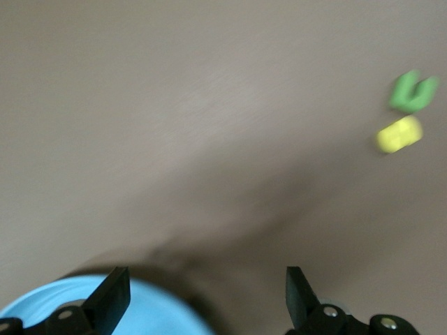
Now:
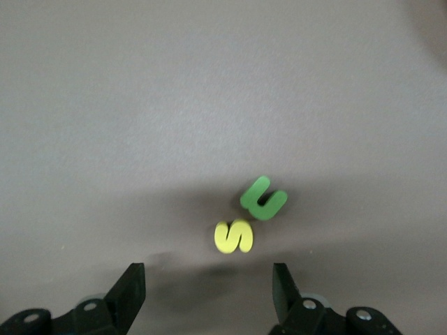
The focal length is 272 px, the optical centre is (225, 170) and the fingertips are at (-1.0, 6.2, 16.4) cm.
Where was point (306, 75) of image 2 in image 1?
out of view
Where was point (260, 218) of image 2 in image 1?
[418, 108]
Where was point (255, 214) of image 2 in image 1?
[414, 106]
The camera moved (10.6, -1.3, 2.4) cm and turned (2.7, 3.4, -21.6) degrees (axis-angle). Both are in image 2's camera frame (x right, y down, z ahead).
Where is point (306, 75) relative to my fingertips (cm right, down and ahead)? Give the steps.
In image 1: out of view, so can't triangulate
Depth by eye ≈ 17.8 cm
Right of the camera = (x - centre x) * depth / focal length = (306 - 225) * 17.8 / 272 = 5.3 cm
Down from the camera = (y - centre y) * depth / focal length = (75 - 170) * 17.8 / 272 = -6.2 cm
From the fingertips = (right, down, depth) - fingertips = (5.3, -6.2, 17.8) - (-1.0, 6.2, 16.4) = (6.3, -12.4, 1.4) cm
Between the fingers? no
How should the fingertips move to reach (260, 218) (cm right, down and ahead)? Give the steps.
In image 1: (418, 108)
Lens distortion: small
With the camera's turn undone = (418, 108) rotated by (-2.7, -3.4, 21.6) degrees = (401, 192)
Disparity in x = 401 - 260 = 141 px
Pixels from centre = 401 - 225 = 176 px
Depth = (focal length * move right - pixels from centre * move ahead) / disparity = (272 * 10.6 - 176 * 2.4) / 141 = (2883.2 - 422.4) / 141 = 2460.8 / 141 = 17.5 cm
Right of the camera = (x - centre x) * depth / focal length = (260 - 225) * 17.5 / 272 = 2.3 cm
Down from the camera = (y - centre y) * depth / focal length = (218 - 170) * 17.5 / 272 = 3.1 cm
From the fingertips = (right, down, depth) - fingertips = (2.3, 3.1, 17.5) - (-1.0, 6.2, 16.4) = (3.3, -3.1, 1.1) cm
Between the fingers? no
